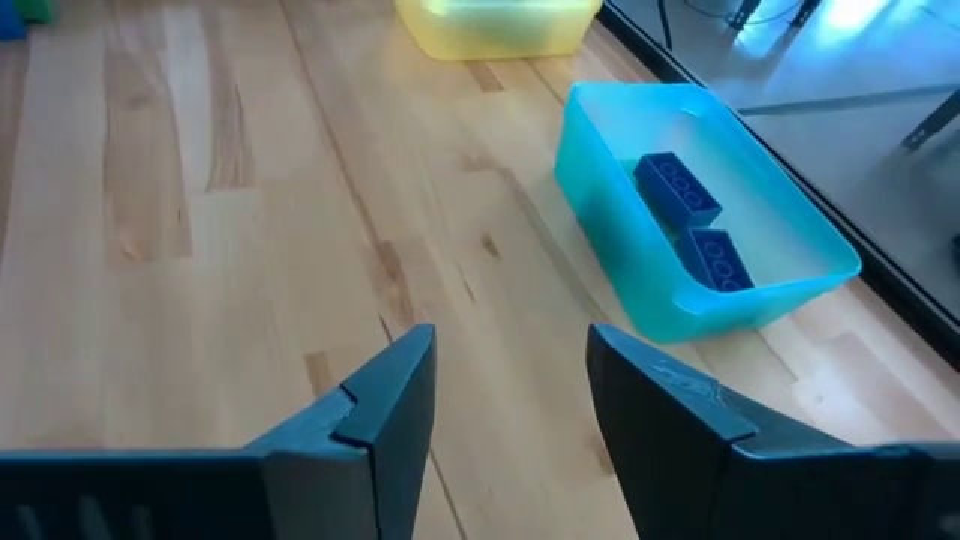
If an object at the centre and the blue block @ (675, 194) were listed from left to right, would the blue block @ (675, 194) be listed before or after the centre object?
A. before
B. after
B

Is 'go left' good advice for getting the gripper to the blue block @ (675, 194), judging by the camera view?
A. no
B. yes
A

